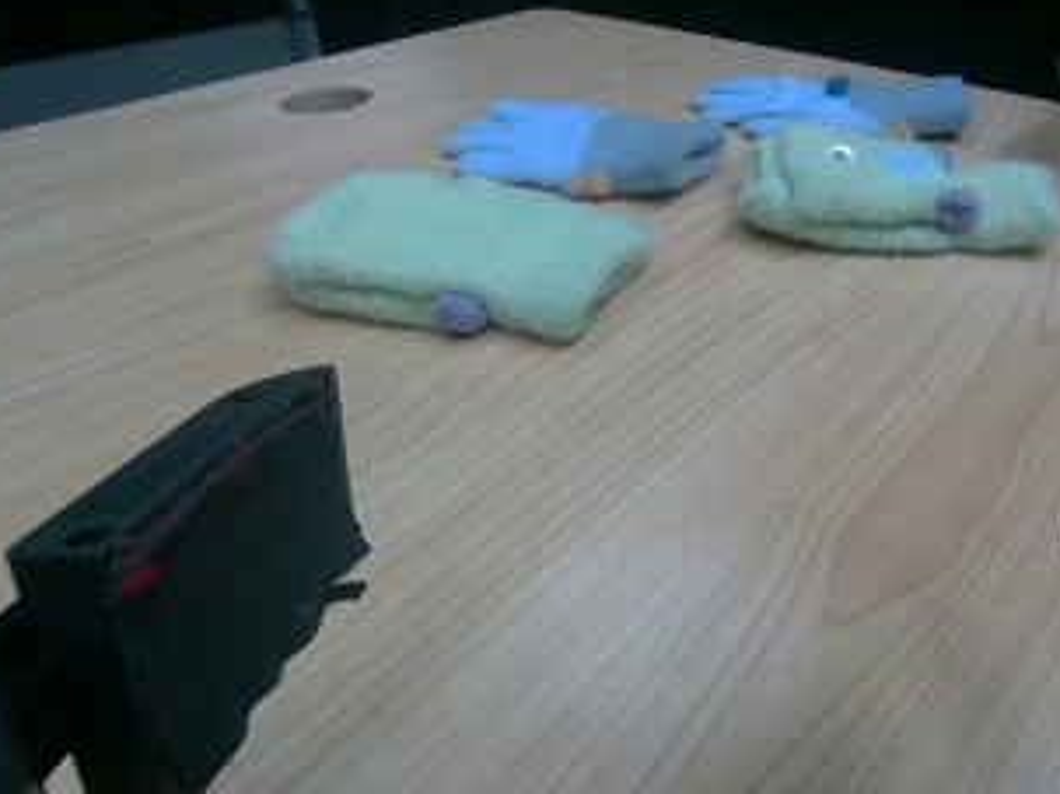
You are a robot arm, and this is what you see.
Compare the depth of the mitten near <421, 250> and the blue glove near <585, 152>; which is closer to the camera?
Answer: Of the mitten near <421, 250> and the blue glove near <585, 152>, the shallower in depth is the mitten.
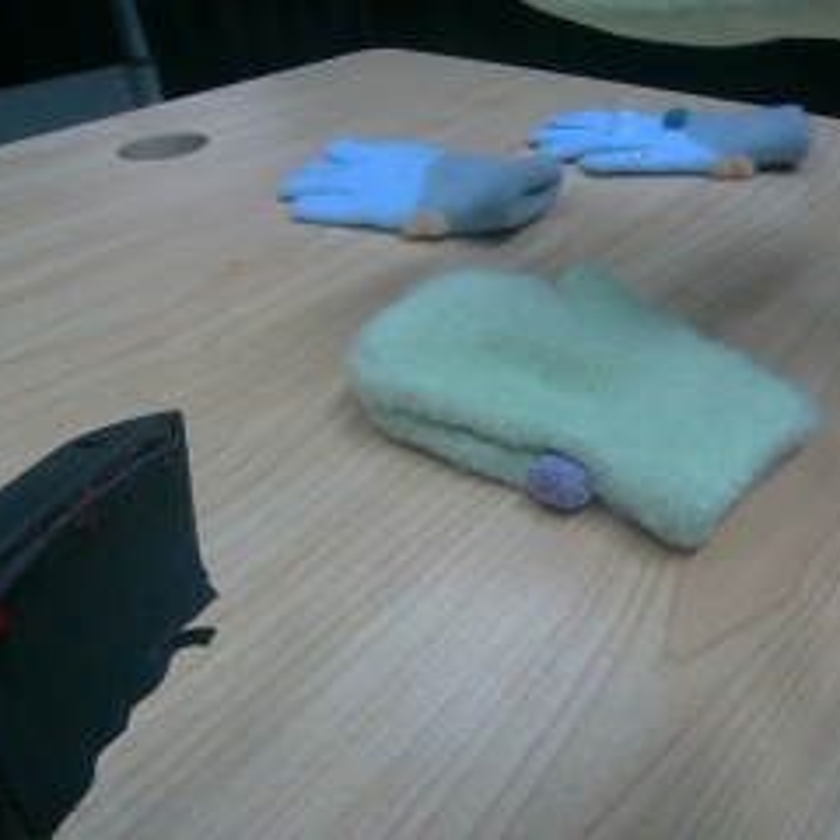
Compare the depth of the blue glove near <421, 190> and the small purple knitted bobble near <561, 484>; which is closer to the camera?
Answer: Of the blue glove near <421, 190> and the small purple knitted bobble near <561, 484>, the shallower in depth is the small purple knitted bobble.
